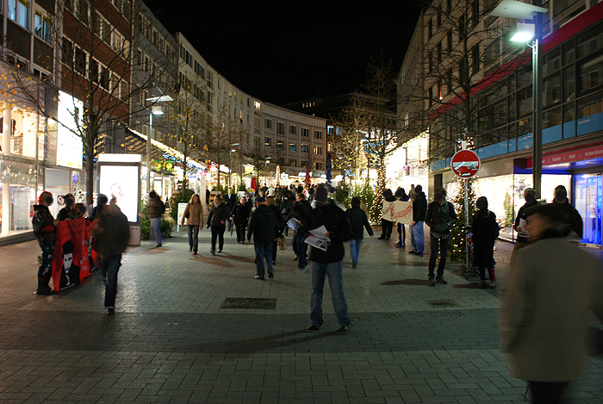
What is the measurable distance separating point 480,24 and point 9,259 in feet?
84.8

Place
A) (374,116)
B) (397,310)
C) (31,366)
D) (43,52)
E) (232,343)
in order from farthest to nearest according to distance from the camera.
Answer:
1. (374,116)
2. (43,52)
3. (397,310)
4. (232,343)
5. (31,366)

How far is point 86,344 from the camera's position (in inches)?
222

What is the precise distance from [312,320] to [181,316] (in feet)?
6.67

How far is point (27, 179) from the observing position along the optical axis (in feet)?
58.1

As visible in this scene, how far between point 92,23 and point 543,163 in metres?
14.8

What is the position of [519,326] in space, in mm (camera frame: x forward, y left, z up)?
(2691, -1258, -722)

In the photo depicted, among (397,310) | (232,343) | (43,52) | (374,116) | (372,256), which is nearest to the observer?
(232,343)

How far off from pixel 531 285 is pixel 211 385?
3058mm

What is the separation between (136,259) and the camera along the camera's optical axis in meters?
12.5

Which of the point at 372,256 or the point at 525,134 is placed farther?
the point at 525,134

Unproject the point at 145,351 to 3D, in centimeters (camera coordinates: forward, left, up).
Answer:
(543, 182, -174)

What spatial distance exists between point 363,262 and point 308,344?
696 centimetres

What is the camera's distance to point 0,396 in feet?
13.5

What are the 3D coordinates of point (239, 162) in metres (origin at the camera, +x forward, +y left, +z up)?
(71.50, 9.60, 6.09)

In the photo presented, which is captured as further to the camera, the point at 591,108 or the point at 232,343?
the point at 591,108

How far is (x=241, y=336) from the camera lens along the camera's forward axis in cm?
605

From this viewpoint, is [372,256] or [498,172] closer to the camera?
[372,256]

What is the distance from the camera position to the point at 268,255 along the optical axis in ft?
33.6

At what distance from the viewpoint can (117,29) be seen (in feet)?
92.0

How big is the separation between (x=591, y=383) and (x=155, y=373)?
14.0 ft

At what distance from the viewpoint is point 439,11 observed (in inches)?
549

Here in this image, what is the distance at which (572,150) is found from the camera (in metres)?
14.4
